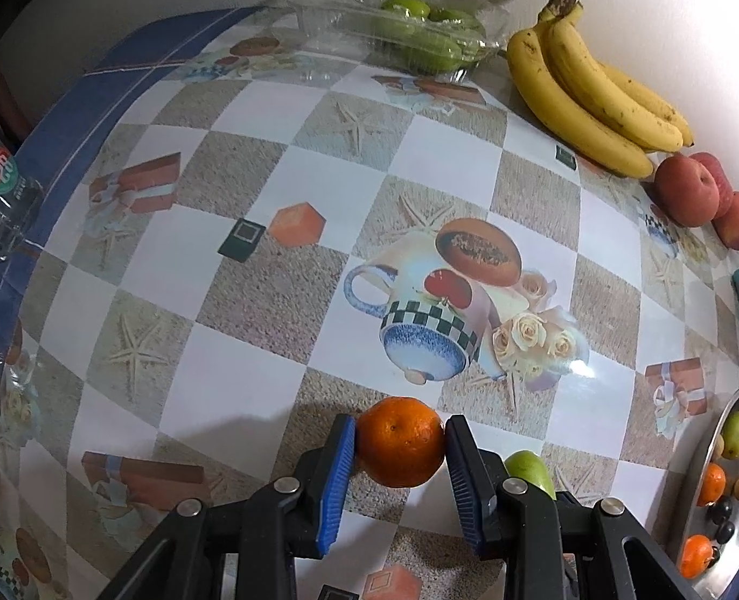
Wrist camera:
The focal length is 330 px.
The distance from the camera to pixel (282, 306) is 0.163 metres.
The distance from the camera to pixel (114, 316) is 0.154 metres.
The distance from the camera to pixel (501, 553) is 0.058 metres.
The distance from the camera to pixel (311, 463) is 0.091 metres.
